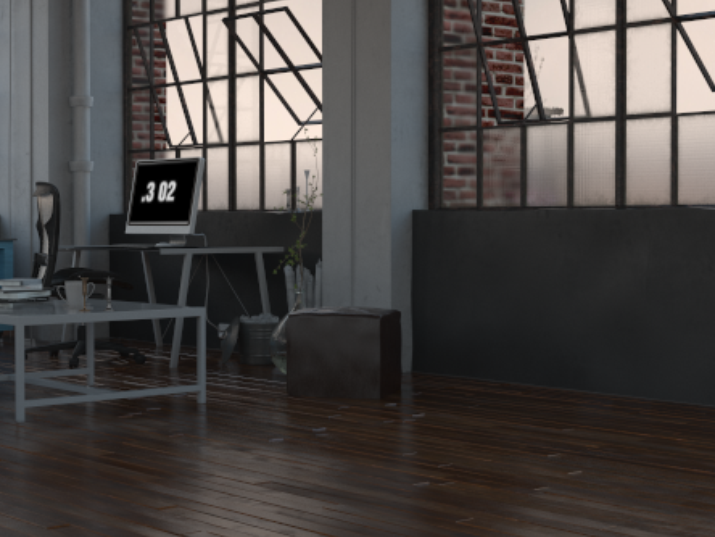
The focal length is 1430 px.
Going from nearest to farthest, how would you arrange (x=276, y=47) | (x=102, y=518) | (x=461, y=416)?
(x=102, y=518)
(x=461, y=416)
(x=276, y=47)

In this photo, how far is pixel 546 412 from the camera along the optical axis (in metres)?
6.43

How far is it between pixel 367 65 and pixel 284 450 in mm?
3317

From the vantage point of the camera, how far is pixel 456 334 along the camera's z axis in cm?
780

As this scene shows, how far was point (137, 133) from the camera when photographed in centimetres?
1023

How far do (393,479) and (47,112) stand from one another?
19.5ft

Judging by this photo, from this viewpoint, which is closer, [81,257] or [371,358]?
[371,358]

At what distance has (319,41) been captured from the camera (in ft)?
132

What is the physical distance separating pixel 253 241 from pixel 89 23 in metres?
2.18

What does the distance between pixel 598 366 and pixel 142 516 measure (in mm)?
3569

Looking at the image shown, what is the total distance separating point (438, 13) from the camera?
8050 mm

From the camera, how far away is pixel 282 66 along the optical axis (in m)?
9.02

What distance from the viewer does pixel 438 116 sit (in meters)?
8.07

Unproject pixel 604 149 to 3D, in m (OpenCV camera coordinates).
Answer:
(1.23, -0.60, 7.28)

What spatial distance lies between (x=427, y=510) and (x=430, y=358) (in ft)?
12.3

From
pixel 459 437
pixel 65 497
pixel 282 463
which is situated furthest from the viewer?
pixel 459 437

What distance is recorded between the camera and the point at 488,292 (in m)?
7.65

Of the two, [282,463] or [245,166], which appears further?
[245,166]

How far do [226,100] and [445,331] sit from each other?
256 centimetres

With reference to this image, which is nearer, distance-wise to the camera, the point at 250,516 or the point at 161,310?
the point at 250,516

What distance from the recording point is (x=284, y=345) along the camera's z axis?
756 cm

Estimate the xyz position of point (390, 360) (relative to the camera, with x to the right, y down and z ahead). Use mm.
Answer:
(155, 442, 6937)

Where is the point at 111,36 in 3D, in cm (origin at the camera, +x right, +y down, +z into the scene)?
(-178, -168, 1022)
